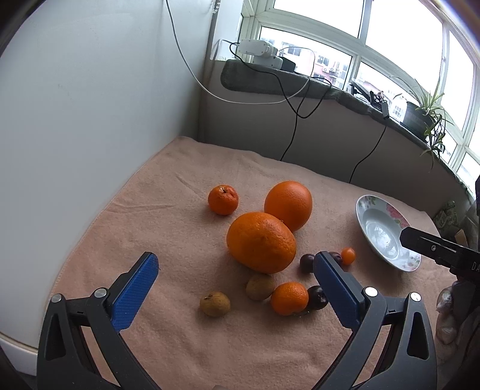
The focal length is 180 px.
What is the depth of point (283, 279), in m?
0.192
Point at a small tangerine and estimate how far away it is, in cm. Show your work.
Pixel: (223, 199)
Opposite edges: (207, 200), (238, 200)
Apparent size = 238 - 207 = 31 px
Actual size: about 4.1 cm
Distance from the camera = focal length * actual size / apparent size = 180 * 4.1 / 31 = 23.8 cm
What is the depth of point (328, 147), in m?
0.475
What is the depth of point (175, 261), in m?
0.186
